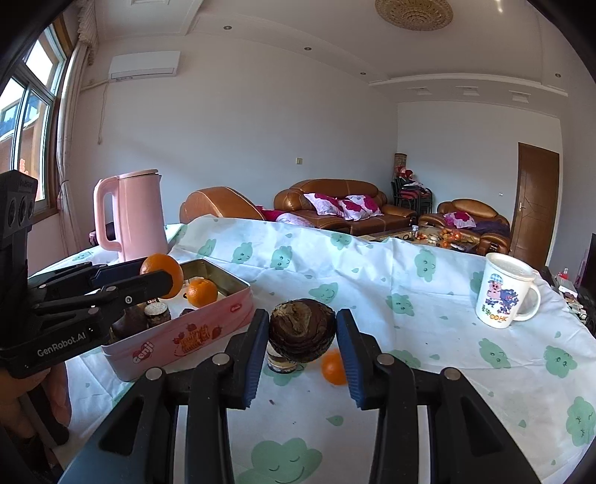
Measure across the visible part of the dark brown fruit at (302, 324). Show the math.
Real size ≈ 3.5 cm
Edge pixels: (301, 363), (304, 298)
Apparent size = √((304 − 301)² + (363 − 298)²) = 65 px
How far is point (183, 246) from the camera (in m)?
0.519
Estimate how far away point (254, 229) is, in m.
0.518
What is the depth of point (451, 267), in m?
0.362
